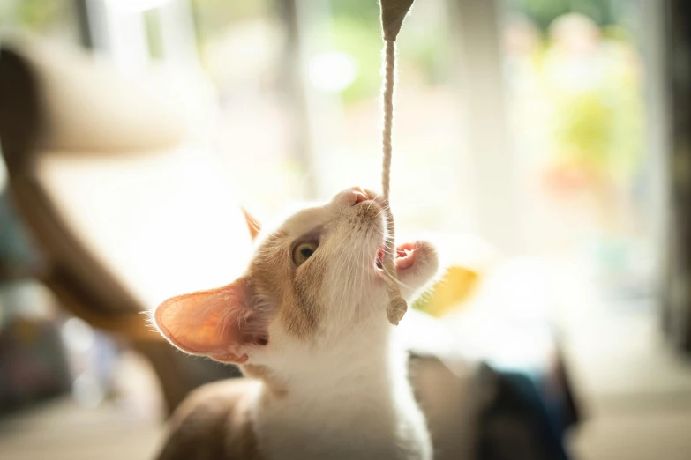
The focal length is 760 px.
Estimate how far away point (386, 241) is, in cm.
42.7
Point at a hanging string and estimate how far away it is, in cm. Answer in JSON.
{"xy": [386, 148], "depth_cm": 36.6}
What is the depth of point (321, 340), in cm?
45.0
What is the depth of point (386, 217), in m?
0.420
